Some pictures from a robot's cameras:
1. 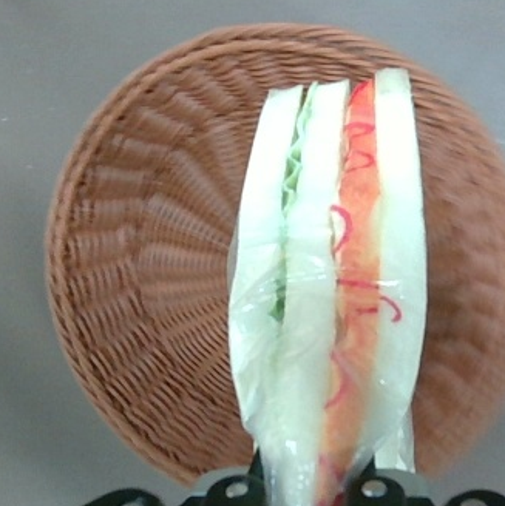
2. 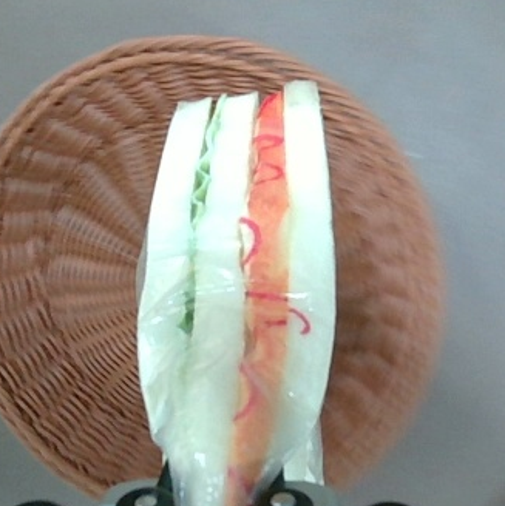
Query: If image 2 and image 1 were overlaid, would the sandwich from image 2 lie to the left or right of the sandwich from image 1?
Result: Left
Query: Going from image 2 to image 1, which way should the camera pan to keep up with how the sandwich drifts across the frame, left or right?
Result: Right
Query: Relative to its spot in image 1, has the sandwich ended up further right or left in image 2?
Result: Left
